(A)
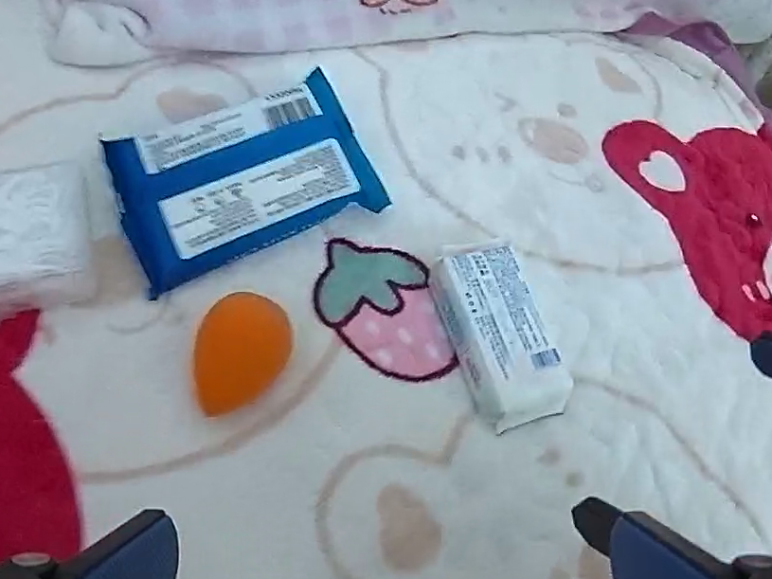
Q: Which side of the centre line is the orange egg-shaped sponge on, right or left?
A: Left
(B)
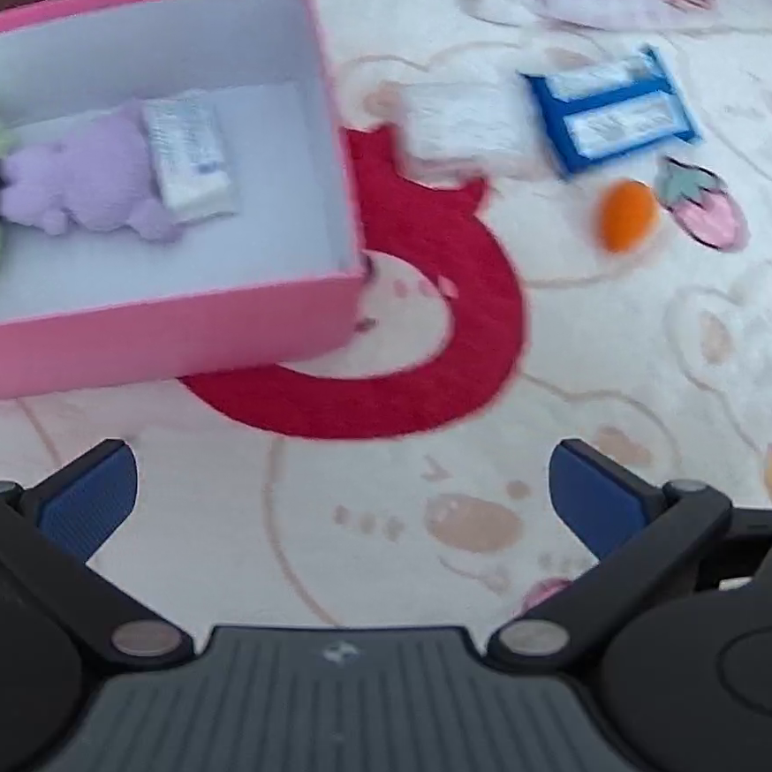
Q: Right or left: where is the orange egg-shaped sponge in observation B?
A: Right
